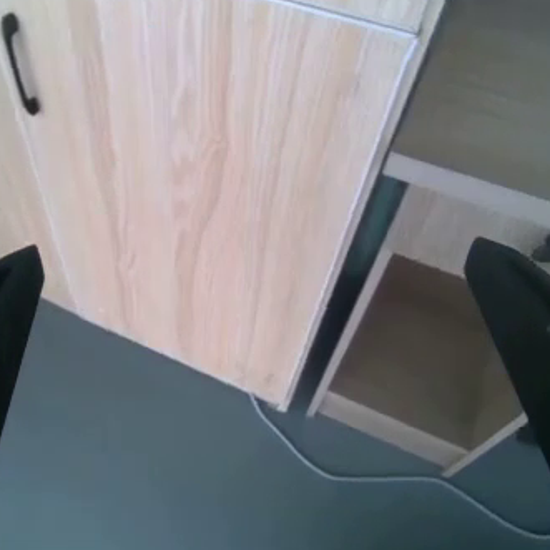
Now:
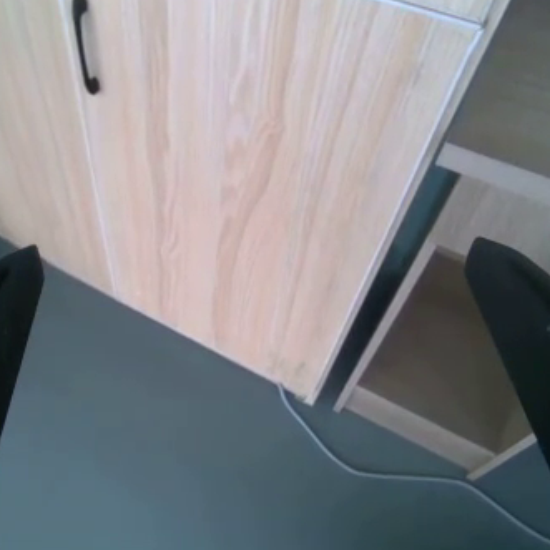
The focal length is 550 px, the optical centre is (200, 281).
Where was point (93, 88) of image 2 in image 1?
[33, 109]
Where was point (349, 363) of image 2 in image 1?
[318, 370]
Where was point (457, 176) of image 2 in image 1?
[406, 185]
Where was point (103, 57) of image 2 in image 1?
[40, 77]
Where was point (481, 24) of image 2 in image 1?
[415, 33]
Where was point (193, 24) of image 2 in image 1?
[127, 41]
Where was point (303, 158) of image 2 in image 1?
[251, 172]
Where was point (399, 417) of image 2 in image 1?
[372, 420]
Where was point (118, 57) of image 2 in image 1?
[55, 76]
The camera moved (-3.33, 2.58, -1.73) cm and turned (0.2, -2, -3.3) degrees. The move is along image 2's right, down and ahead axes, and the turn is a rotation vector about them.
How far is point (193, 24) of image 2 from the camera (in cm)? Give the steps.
Match in image 1: (127, 41)
Lens distortion: small
Without the rotation = (127, 41) rotated by (-0.2, 2, 3.3) degrees = (160, 41)
Shift in x = 160 - 193 = -33 px
Pixels from centre = 160 - 200 = -40 px
Depth = (focal length * move right - pixels from centre * move ahead) / shift = (550 * (-3.33) - (-40) * (-1.73)) / (-33) = (-1831.5 - 69.2) / (-33) = -1900.7 / (-33) = 57.6 cm
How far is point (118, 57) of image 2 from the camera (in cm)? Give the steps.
Match in image 1: (55, 76)
Lens distortion: small
Without the rotation = (55, 76) rotated by (-0.2, 2, 3.3) degrees = (87, 72)
Shift in x = 87 - 118 = -31 px
Pixels from centre = 87 - 200 = -113 px
Depth = (focal length * move right - pixels from centre * move ahead) / shift = (550 * (-3.33) - (-113) * (-1.73)) / (-31) = (-1831.5 - 195.49) / (-31) = -2026.99 / (-31) = 65.4 cm
